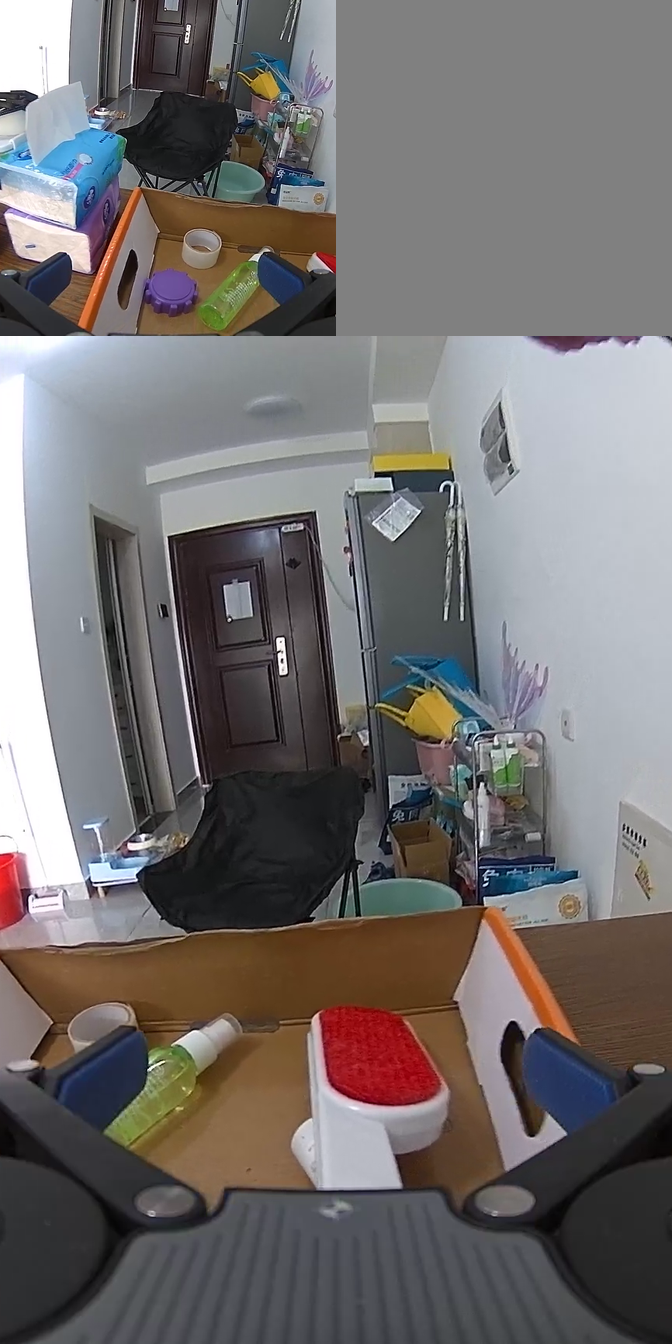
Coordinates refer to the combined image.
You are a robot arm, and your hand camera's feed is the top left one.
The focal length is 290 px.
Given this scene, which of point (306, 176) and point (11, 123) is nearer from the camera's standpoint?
point (11, 123)

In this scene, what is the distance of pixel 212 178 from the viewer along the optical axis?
1.660 metres

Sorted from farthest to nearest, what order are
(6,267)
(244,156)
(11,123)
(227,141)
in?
1. (244,156)
2. (227,141)
3. (11,123)
4. (6,267)

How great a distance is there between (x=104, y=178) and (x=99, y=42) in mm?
3148

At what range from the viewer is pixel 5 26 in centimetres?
221.9

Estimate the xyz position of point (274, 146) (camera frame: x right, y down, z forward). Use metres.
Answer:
(0.748, -0.154, 1.966)

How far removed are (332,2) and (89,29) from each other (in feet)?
7.295

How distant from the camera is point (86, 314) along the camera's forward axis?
0.573 feet

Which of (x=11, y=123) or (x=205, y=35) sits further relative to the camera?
(x=205, y=35)

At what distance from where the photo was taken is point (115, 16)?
3.448 metres

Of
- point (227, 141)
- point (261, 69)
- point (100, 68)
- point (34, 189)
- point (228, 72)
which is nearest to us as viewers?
point (34, 189)

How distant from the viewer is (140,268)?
28.3 cm

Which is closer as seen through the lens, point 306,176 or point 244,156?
point 306,176

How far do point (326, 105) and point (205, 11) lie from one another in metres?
3.013

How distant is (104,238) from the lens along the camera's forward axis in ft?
1.063

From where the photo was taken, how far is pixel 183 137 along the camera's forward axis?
5.138 feet

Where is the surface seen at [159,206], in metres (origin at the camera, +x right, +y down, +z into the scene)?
(-0.010, 0.045, 0.344)

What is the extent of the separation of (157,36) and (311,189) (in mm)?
3579

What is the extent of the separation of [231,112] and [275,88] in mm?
1028

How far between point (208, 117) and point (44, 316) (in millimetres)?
1528

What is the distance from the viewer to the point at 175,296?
0.855ft

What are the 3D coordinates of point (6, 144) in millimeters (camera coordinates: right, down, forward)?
(-182, -28, 293)

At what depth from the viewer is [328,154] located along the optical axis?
1.577 metres
